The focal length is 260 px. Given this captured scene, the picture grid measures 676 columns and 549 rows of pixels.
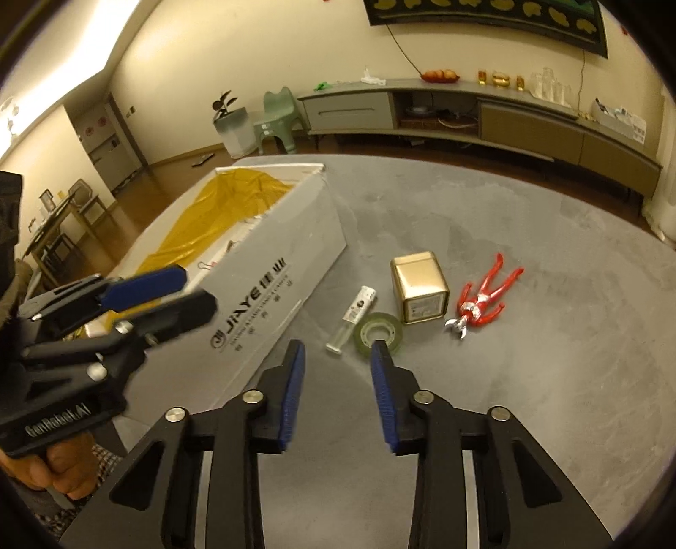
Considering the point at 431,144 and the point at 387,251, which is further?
the point at 431,144

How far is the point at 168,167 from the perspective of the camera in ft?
10.197

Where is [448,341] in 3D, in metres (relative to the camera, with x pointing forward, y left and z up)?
(0.232, -0.110, -0.060)

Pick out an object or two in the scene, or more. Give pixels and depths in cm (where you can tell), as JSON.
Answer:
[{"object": "tape roll", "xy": [379, 334]}, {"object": "counter", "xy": [528, 380], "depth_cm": 18.0}, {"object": "box", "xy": [271, 292], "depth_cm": 24.4}]

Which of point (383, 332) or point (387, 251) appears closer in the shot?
point (383, 332)

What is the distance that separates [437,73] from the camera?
1.060m

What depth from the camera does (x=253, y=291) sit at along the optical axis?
0.737 feet

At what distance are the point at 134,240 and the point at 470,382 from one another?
2.502 m

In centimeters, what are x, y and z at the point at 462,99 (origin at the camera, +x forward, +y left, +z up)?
(116.5, -78.3, 110.0)

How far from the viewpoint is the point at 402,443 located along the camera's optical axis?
63 millimetres

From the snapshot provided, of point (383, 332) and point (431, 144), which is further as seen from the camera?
point (431, 144)

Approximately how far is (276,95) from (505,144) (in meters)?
1.668

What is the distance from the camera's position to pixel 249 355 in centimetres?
24.2

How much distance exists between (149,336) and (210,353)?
0.122 metres

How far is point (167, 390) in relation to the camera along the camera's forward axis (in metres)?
0.165

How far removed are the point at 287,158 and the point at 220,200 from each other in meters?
0.299

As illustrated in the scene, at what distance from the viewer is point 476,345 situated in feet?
0.720

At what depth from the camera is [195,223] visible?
1.213 ft
